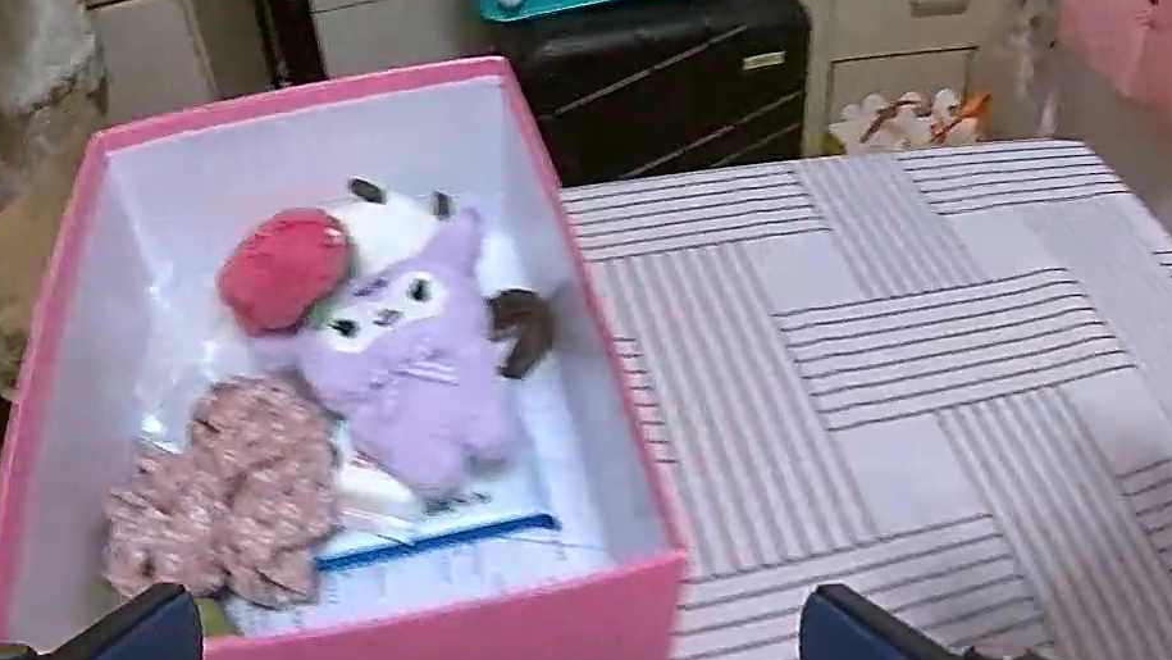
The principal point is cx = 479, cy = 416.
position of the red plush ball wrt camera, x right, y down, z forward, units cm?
(-7.8, -3.7, 35.7)

